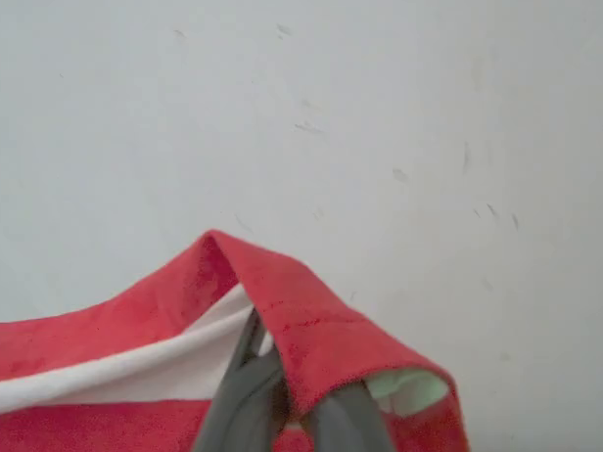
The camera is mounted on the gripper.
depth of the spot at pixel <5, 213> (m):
0.811
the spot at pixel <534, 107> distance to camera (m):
0.410
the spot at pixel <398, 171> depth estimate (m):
0.484
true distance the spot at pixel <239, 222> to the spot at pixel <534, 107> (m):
0.344
